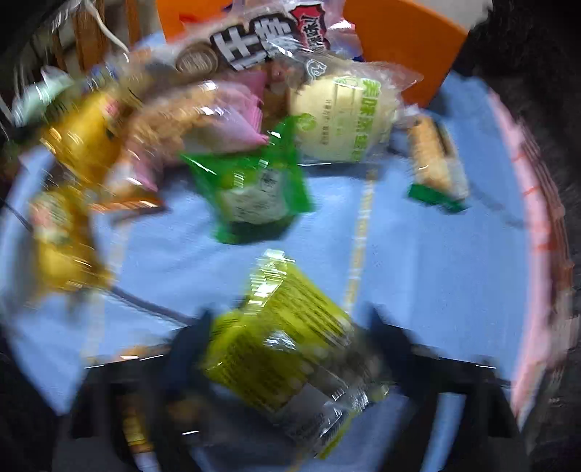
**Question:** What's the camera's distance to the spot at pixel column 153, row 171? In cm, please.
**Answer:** Its depth is about 11.1 cm.

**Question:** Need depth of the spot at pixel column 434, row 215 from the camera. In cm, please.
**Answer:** Looks like 14.4 cm.

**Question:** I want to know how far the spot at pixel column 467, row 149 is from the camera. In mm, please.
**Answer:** 174 mm.

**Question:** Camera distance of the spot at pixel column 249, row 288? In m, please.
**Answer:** 0.120 m from the camera.

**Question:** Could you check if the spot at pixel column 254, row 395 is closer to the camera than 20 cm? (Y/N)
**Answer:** Y.

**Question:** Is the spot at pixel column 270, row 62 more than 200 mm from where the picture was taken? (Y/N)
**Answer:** N.

